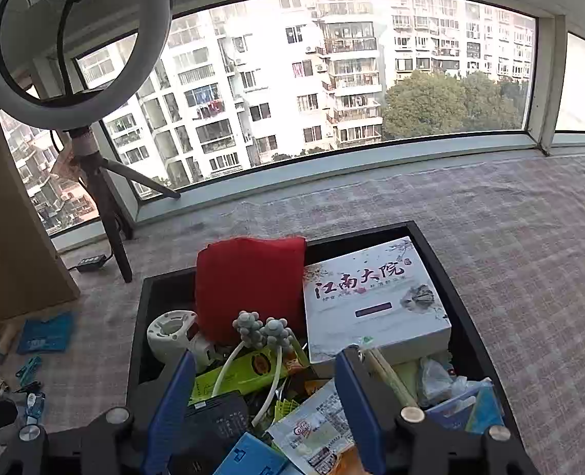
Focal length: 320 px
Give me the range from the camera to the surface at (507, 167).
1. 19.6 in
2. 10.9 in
1
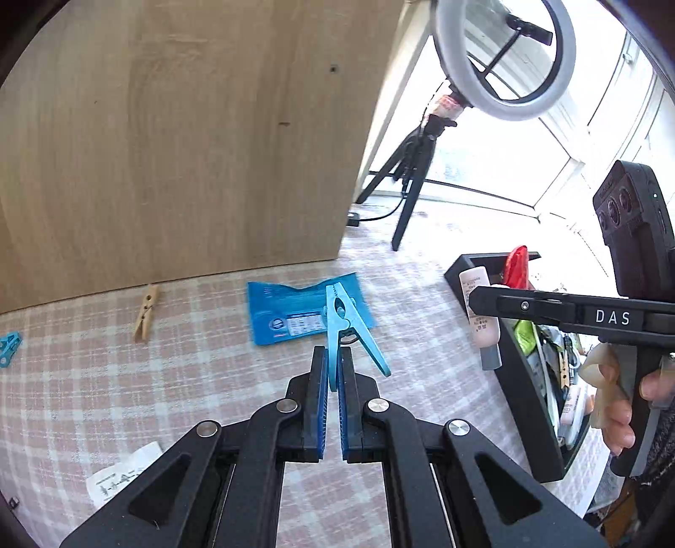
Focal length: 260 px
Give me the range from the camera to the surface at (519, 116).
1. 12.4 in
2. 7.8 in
2
